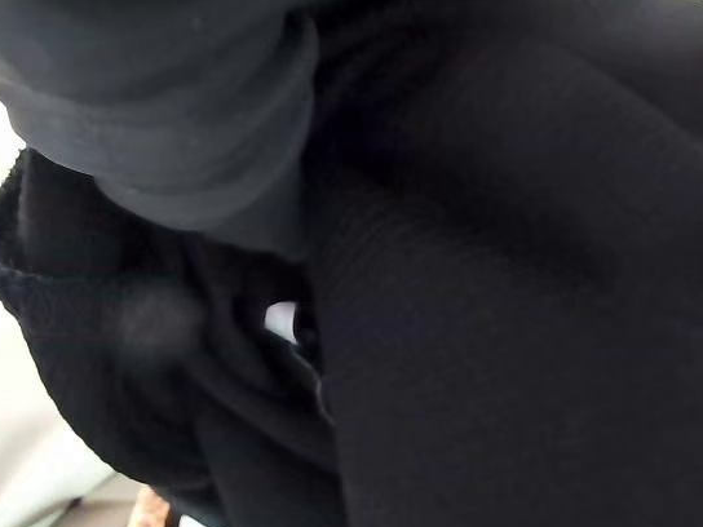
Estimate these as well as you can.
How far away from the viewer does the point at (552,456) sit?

44 millimeters

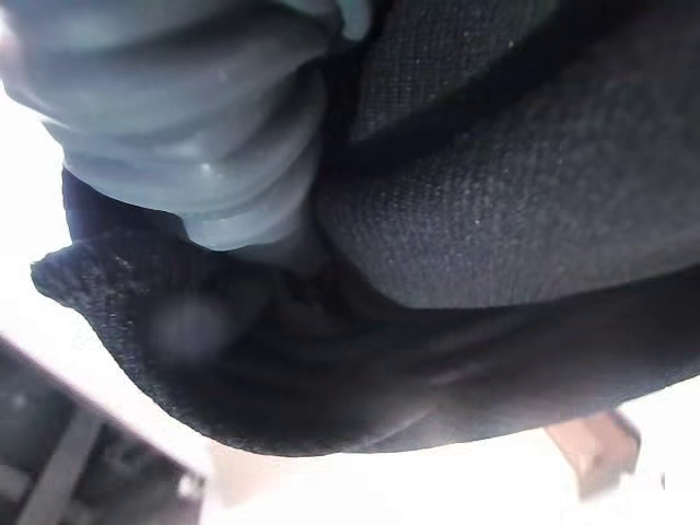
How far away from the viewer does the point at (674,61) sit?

62 millimeters

